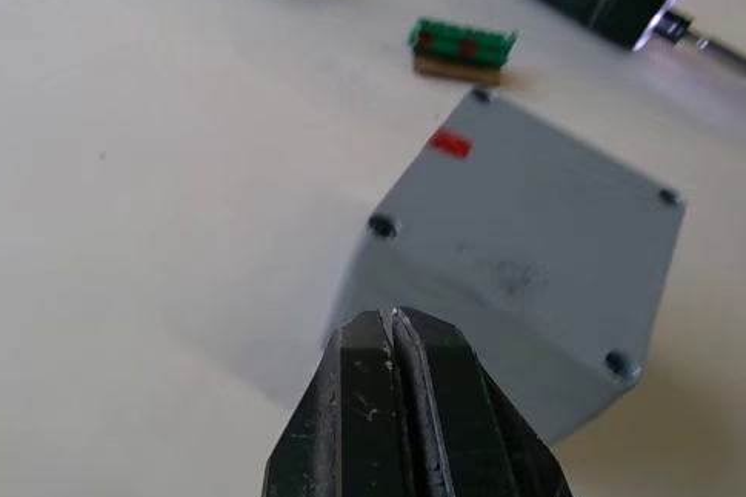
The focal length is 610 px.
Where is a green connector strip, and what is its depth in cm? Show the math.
Pixel: (442, 40)
Endpoints: (411, 36), (510, 51)
Size in pixels = √((510 − 411)² + (51 − 36)²) = 100 px
Real size ≈ 4.7 cm
Depth = focal length × real size / size in pixels = 610 × 4.7 / 100 = 28.7 cm
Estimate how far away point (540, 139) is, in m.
0.179
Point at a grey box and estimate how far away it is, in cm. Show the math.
Pixel: (514, 233)
Endpoints: (387, 196), (650, 336)
Size in pixels = √((650 − 387)² + (336 − 196)²) = 298 px
Real size ≈ 7.1 cm
Depth = focal length × real size / size in pixels = 610 × 7.1 / 298 = 14.5 cm
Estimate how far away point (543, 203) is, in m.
0.161
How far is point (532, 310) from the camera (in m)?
0.139
